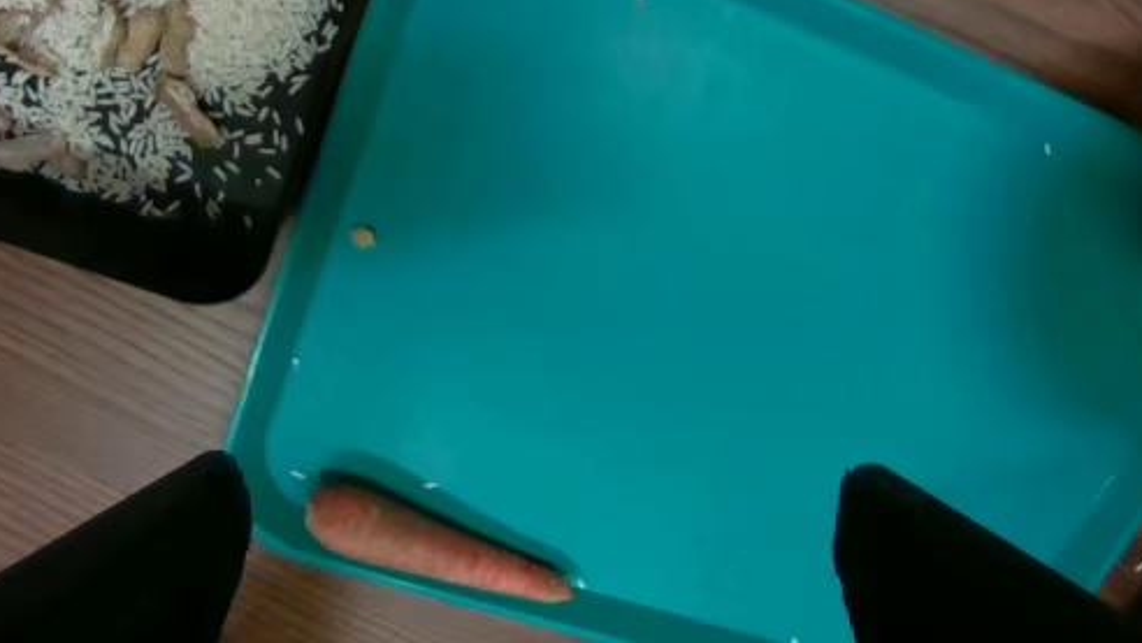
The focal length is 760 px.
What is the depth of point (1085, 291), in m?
0.33
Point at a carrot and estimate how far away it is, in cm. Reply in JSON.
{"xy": [365, 525], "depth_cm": 31.4}
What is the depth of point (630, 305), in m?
0.32
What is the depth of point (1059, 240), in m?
0.33
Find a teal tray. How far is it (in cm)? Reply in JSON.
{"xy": [778, 256], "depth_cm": 31.8}
